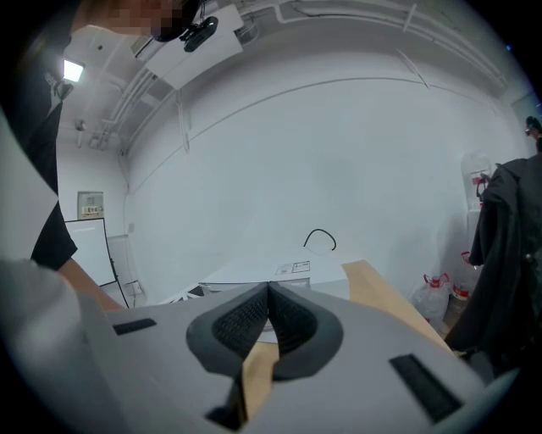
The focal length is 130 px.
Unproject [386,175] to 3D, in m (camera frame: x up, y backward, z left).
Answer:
(0.270, -0.641, -0.746)

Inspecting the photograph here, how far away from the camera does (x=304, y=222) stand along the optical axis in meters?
0.799

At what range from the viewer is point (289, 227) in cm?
82.3

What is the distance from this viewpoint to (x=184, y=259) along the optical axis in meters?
1.068

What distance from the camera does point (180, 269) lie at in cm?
109.3

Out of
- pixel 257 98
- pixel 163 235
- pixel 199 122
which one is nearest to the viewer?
pixel 257 98

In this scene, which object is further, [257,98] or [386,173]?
[257,98]

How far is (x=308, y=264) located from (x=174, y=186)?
1318 millimetres

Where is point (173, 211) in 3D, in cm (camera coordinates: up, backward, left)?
(5.0, -106.4, 95.3)

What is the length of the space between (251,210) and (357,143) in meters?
0.848

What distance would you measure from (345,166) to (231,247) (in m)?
0.975

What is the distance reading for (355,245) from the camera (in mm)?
731

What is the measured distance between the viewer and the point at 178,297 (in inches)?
10.79

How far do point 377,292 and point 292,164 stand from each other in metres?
0.823

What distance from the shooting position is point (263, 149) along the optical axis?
82.8 centimetres

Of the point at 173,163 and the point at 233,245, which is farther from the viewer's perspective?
the point at 173,163

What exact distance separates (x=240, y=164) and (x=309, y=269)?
2.723ft

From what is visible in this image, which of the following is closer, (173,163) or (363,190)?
(363,190)

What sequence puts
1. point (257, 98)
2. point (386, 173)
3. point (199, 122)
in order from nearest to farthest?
1. point (386, 173)
2. point (257, 98)
3. point (199, 122)

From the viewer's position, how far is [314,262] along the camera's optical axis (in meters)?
0.349

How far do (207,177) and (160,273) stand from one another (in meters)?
1.356

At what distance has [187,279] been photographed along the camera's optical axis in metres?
1.080

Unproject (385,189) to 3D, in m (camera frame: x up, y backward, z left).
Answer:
(0.175, -0.650, -0.733)
